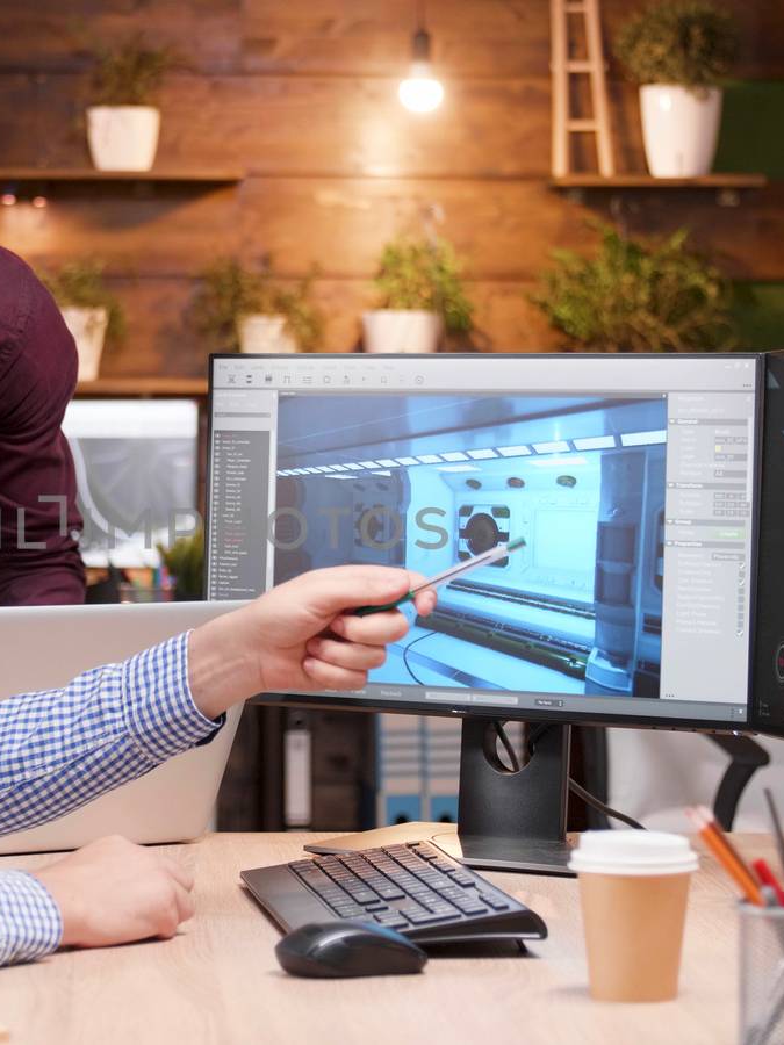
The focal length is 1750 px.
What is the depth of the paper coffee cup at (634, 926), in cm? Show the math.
Opposite edges: (634, 830), (634, 1002)
True size ≈ 11.0 cm
Apparent size = 1002 - 830 = 172 px
Depth = focal length * true size / apparent size = 1750 * 11.0 / 172 = 111.9 cm
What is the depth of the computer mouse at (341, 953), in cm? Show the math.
Opposite edges: (274, 950), (424, 950)
True size ≈ 10.1 cm
Apparent size = 424 - 274 = 150 px
Depth = focal length * true size / apparent size = 1750 * 10.1 / 150 = 117.8 cm
